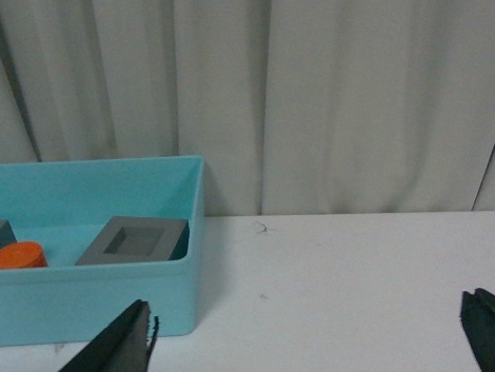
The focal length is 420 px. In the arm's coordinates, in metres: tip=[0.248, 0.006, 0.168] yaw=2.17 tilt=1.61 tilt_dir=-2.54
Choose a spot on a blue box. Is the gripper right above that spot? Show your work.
Blue box: pixel (57, 300)
Where the gripper would land: below the image
Gap right in the image ≈ -0.199 m
Gap up in the image ≈ 0.227 m
Image right, in the arm's axes = (cos(yaw), sin(yaw)) = (cos(2.17), sin(2.17)) = (-0.564, 0.826)
Image up, in the arm's axes = (-sin(yaw), cos(yaw)) = (-0.826, -0.564)
Move = gap right × image right + gap up × image up = -0.199 × (-0.564, 0.826) + 0.227 × (-0.826, -0.564) = (-0.075, -0.292) m
Target = tip + move = (0.248, 0.006) + (-0.075, -0.292) = (0.173, -0.286) m
Distance to move = √((-0.075)² + (-0.292)²) = 0.301 m
Lined up (within 0.02 m)? 0.301 ≥ 0.02, so no
